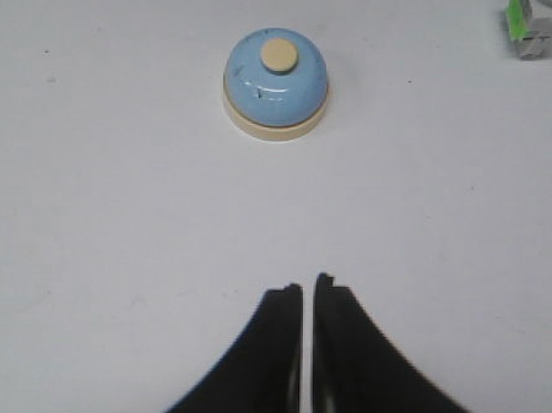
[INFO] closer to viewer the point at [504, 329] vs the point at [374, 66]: The point at [504, 329]
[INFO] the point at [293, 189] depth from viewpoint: 342mm
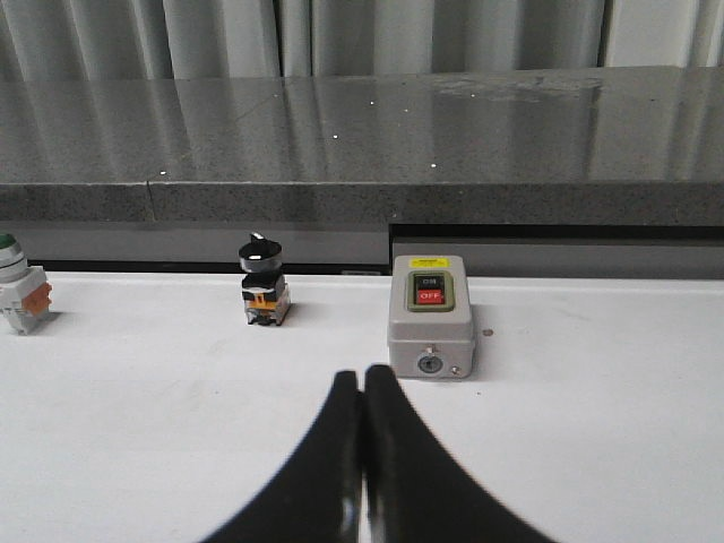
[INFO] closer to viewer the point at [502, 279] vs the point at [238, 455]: The point at [238, 455]
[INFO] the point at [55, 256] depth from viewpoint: 574mm
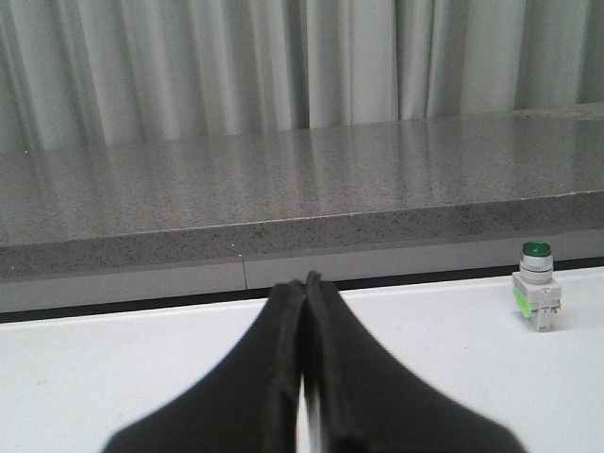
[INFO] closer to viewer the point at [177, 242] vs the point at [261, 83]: The point at [177, 242]
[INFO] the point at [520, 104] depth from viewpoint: 1190mm
